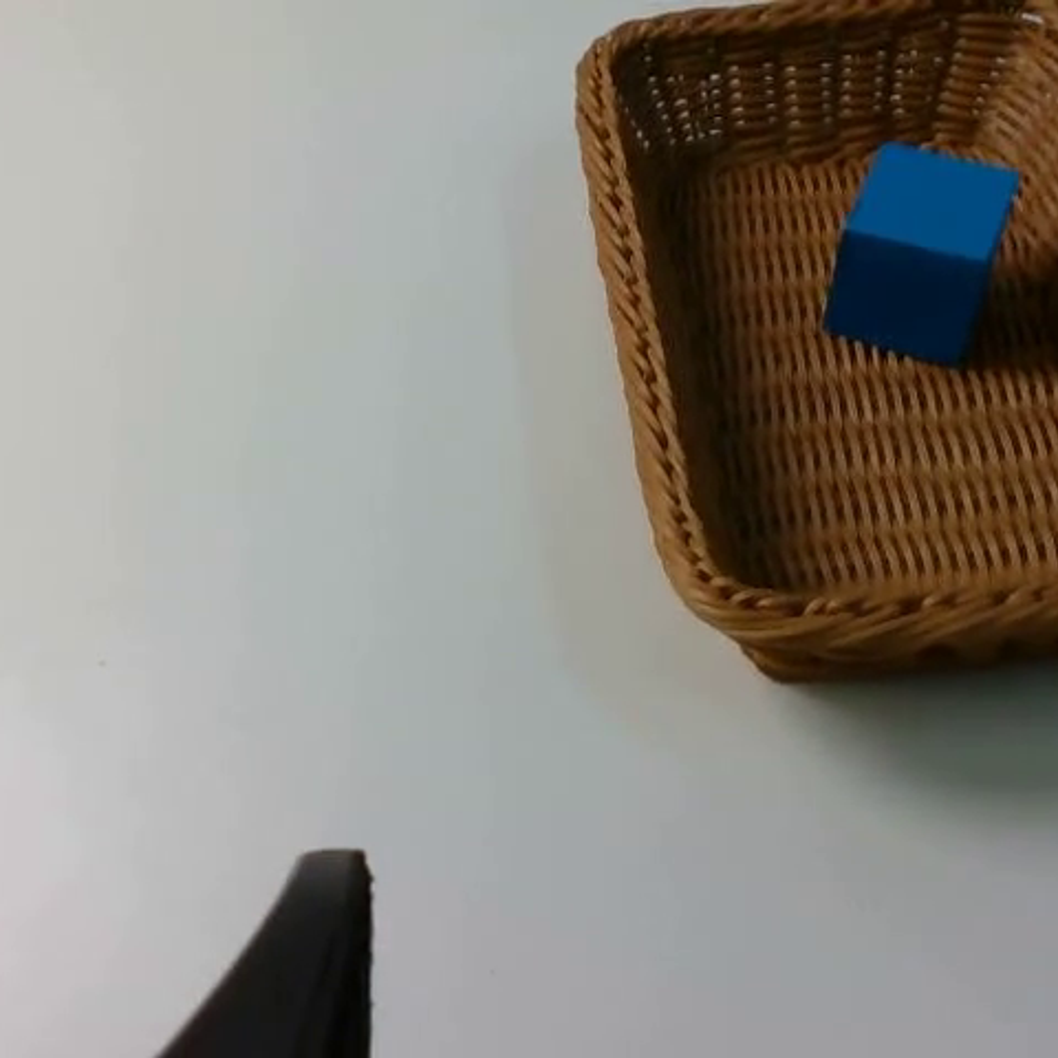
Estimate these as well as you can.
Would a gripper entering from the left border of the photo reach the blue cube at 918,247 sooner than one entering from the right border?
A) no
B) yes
A) no
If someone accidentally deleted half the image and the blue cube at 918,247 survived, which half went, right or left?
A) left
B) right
A) left
